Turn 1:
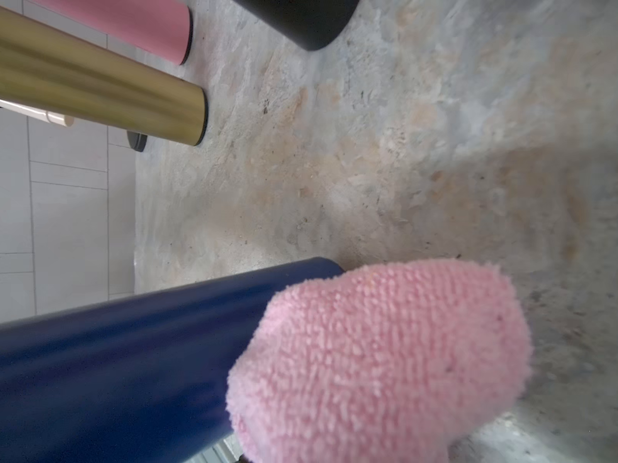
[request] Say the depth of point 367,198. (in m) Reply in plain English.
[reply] 0.15 meters, roughly.
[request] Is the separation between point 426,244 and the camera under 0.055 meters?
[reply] No.
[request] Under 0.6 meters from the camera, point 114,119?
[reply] Yes.
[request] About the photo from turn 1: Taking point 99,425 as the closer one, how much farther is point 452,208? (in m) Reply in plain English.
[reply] by 0.04 meters
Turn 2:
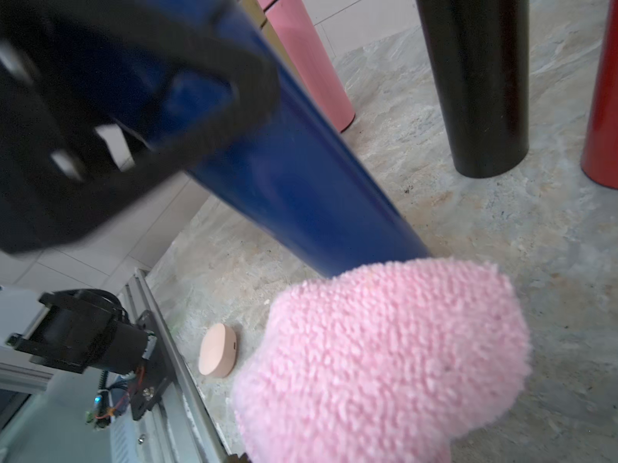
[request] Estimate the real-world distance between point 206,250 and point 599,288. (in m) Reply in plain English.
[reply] That's roughly 0.55 meters.
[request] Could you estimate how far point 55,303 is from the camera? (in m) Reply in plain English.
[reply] Around 0.34 meters.
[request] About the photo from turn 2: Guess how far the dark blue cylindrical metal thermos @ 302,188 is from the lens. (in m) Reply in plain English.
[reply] That's 0.12 meters.
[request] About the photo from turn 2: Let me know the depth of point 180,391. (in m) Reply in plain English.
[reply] It's roughly 0.34 meters from the lens.
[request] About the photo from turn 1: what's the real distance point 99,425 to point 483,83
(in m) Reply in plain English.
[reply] ~0.18 meters
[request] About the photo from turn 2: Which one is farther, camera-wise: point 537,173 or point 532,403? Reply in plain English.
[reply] I'd go with point 537,173.
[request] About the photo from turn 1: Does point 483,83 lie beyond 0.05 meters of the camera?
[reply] Yes.
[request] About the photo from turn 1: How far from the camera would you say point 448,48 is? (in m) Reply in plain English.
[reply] 0.12 meters from the camera.
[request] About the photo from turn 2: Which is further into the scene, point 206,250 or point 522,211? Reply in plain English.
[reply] That's point 206,250.
